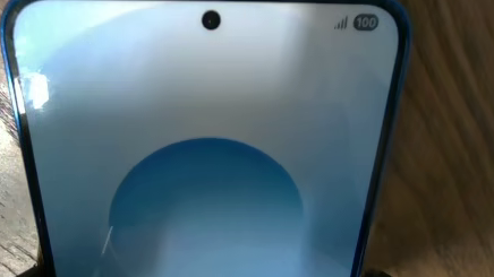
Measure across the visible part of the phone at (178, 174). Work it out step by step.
Physical size ≈ 7.8 cm
Edge pixels: (27, 173), (379, 177)
Apparent size = √((379 - 27)² + (177 - 173)²) = 352 px
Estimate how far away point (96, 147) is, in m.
0.077
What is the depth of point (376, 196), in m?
0.087
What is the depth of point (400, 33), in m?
0.074
